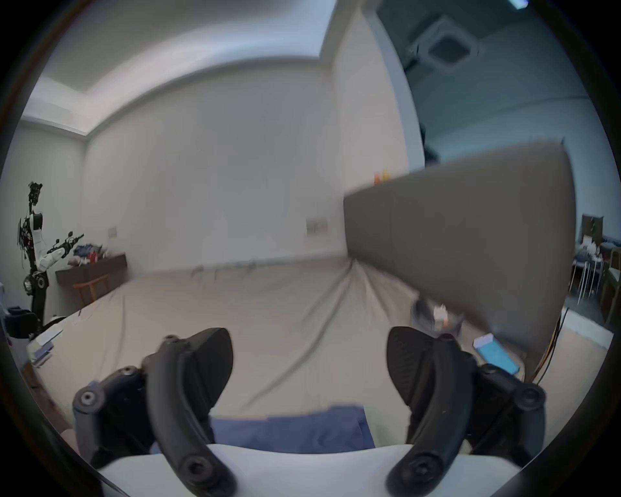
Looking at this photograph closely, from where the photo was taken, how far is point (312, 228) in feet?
4.940

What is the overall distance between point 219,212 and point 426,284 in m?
1.488

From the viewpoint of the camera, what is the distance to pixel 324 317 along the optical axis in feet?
2.077

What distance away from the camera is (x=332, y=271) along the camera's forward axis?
116.1cm

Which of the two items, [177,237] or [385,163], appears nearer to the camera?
[385,163]

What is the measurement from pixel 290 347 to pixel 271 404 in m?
0.201

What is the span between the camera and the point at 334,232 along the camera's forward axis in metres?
1.536

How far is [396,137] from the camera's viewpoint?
0.727 metres

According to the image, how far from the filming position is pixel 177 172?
125.4 cm

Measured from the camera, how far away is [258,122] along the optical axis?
128.6 cm

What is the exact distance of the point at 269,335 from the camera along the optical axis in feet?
1.783

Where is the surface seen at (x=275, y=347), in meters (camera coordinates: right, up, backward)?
(-0.102, -0.287, -0.479)

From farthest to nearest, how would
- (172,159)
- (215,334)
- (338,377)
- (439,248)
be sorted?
1. (172,159)
2. (439,248)
3. (338,377)
4. (215,334)

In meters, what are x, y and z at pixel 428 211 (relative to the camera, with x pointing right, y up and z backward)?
(0.417, 0.131, -0.555)

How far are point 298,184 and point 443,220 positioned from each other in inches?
45.88

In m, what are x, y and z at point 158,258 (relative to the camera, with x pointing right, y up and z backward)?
(-1.424, -0.085, -1.337)

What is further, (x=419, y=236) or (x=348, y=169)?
(x=348, y=169)

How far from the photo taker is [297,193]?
4.740 feet

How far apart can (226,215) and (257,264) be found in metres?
0.484

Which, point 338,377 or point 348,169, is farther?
point 348,169

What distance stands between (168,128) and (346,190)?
182.1cm

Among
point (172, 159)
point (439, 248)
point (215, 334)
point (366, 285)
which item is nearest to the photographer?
point (215, 334)

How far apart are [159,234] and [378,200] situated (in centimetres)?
179.1
